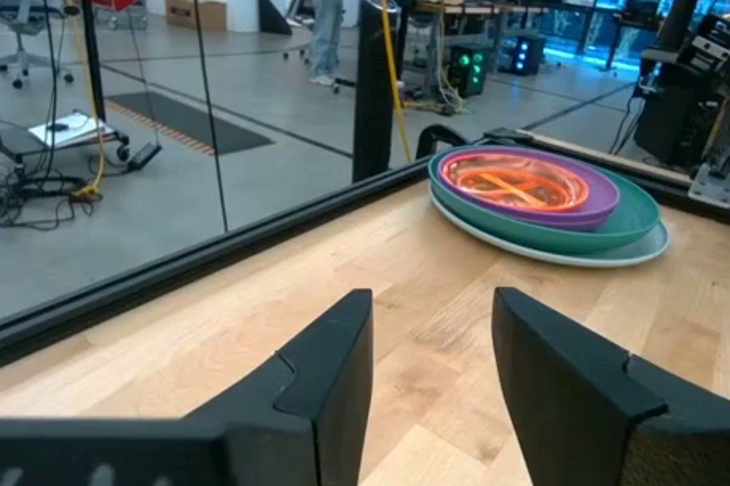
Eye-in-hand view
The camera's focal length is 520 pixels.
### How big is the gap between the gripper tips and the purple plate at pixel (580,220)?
42.6 centimetres.

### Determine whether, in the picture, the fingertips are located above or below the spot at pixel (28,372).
Above.

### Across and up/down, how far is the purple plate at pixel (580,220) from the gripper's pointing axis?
17.9 centimetres to the right and 10.6 centimetres down.

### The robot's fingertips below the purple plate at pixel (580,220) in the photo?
Yes.

